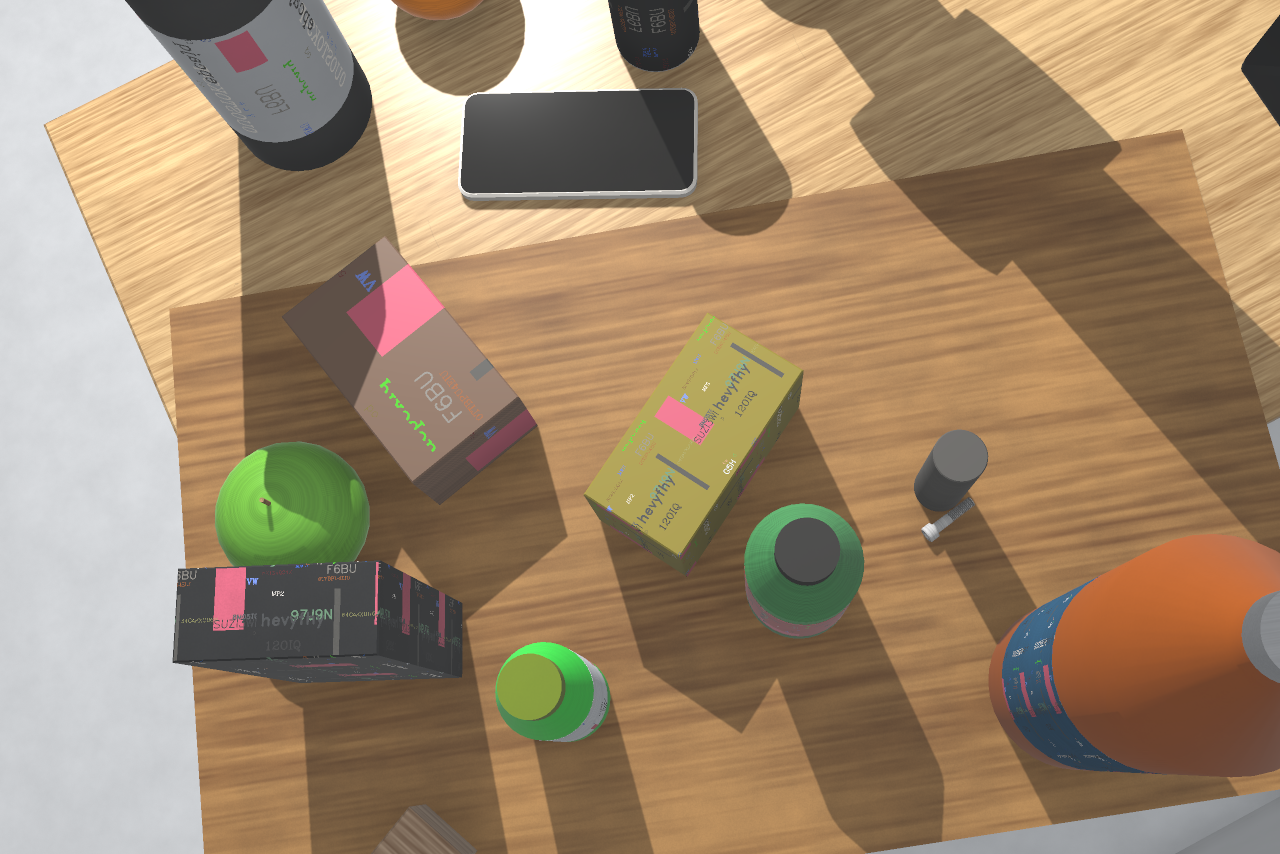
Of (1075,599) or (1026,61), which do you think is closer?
(1075,599)

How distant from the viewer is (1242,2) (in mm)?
791

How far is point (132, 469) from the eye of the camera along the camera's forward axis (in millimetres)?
1622

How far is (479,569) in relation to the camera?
743 mm

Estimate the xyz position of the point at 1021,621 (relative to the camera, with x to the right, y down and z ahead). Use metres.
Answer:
(0.199, 0.101, 0.678)

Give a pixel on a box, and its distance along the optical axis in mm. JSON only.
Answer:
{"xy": [410, 371], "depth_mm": 708}

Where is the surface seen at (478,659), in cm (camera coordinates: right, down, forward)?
(-9.1, 13.1, 73.0)

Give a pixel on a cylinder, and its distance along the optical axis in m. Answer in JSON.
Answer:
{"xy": [950, 470], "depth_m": 0.652}

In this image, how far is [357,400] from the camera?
70.6 centimetres

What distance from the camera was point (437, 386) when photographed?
0.70 metres

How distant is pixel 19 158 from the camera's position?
5.721 feet

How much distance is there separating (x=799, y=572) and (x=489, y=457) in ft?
0.74

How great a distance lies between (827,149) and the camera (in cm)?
79.0

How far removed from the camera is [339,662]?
1.959 feet

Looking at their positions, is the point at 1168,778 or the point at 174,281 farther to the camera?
the point at 174,281

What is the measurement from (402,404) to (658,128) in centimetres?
23.8

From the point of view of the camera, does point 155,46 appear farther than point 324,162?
Yes

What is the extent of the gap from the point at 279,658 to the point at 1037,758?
0.39 metres

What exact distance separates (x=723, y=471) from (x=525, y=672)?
149 mm
